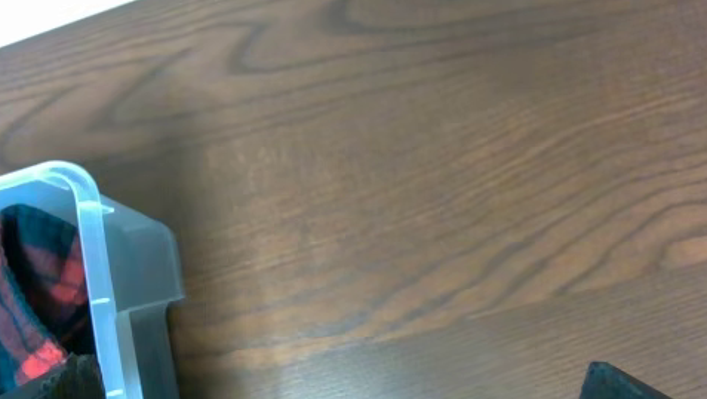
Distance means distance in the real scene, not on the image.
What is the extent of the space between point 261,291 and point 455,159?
0.188 metres

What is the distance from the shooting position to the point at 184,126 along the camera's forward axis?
1.370ft

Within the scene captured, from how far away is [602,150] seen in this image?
37.2cm

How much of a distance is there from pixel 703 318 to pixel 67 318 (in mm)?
418

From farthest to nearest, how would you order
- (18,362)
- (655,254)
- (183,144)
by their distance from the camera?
(183,144) > (655,254) > (18,362)

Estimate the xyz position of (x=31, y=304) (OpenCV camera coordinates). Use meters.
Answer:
(-0.174, 0.057, 0.251)

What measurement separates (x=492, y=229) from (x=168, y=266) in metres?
0.257

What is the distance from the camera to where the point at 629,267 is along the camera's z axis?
0.355 m

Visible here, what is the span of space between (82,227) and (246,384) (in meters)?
0.182

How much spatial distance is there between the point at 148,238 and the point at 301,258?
11.7 cm

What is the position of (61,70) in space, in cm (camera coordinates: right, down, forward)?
(-27.1, -12.0, 44.2)

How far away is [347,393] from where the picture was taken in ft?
1.190

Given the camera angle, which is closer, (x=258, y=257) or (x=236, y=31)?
(x=258, y=257)

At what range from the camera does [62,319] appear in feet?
0.842

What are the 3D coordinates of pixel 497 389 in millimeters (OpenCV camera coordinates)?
(106, 140, 351)

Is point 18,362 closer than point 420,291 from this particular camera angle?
Yes

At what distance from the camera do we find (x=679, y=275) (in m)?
0.350

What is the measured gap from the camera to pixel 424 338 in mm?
363

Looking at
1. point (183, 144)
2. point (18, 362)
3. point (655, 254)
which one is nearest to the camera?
point (18, 362)

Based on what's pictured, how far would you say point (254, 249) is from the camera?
39.1cm

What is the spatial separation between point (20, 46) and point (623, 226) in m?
0.551

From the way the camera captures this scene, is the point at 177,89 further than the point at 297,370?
Yes

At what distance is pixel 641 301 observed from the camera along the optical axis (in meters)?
0.350
